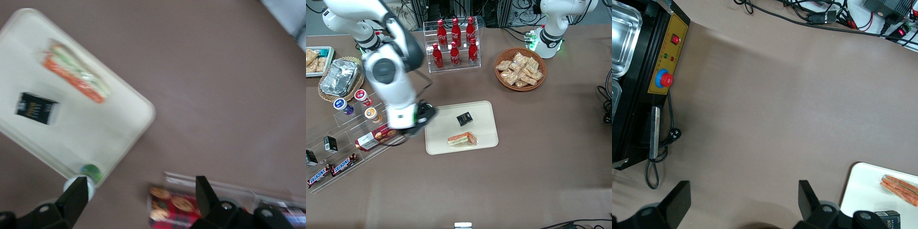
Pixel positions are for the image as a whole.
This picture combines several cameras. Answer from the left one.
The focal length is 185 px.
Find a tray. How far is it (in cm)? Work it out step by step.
Location: (124, 138)
Edge pixels: (19, 145), (92, 55)
Size in pixels = √((92 − 19)² + (145 − 55)²) = 116 px
Actual size ≈ 27.6 cm
Depth = focal length × actual size ÷ size in pixels = 185 × 27.6 ÷ 116 = 44.0 cm
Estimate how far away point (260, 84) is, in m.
0.454
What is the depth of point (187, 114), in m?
0.450
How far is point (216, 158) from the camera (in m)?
0.463
